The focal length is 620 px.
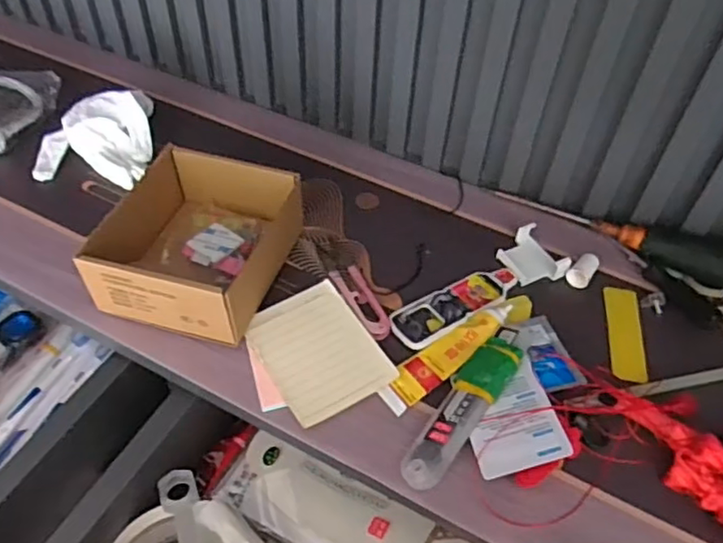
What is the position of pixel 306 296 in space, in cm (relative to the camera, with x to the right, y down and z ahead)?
(-4.0, 1.8, 45.4)

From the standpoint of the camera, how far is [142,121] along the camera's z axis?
544mm

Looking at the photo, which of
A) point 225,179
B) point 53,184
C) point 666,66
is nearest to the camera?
point 666,66

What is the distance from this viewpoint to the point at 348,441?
0.39 metres

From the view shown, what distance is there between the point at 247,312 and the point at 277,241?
6.0cm

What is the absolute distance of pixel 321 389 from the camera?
0.41 m

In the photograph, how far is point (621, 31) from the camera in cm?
41.6

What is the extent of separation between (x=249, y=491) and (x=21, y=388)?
0.698ft

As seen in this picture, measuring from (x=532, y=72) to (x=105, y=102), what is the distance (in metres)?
0.37

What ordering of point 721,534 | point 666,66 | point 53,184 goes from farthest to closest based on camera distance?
point 53,184 → point 666,66 → point 721,534

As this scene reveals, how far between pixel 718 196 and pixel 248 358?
0.36m

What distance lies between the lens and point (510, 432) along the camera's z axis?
37.7cm

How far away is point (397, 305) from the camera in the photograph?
0.47 metres

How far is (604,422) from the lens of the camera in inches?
15.68

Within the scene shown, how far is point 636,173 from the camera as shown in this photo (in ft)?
1.58

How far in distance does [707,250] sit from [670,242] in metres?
0.03

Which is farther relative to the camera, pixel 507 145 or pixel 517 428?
pixel 507 145

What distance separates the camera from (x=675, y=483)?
380 mm

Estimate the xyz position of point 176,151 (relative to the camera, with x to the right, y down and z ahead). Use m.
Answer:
(-0.145, -0.094, 0.489)

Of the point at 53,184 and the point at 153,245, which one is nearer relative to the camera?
the point at 153,245

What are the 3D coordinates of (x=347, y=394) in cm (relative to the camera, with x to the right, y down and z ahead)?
(-0.9, 8.1, 40.9)

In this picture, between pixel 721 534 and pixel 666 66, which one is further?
pixel 666 66

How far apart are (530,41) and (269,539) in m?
0.41
